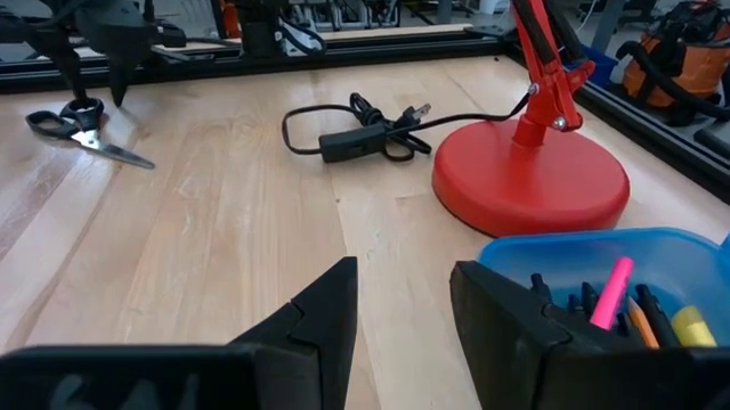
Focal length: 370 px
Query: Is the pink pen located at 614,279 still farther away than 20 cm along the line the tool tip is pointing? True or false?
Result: false
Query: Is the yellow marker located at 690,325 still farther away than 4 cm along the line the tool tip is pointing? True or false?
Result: true
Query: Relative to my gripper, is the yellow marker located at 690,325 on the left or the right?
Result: right
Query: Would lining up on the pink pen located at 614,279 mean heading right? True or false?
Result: true
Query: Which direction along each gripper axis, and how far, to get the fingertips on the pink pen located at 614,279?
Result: right by 12.9 cm, down by 5.6 cm and forward by 8.4 cm
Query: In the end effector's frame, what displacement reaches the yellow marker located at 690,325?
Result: right by 15.8 cm, down by 6.9 cm and forward by 6.1 cm
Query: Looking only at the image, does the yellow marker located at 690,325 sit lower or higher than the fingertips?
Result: lower
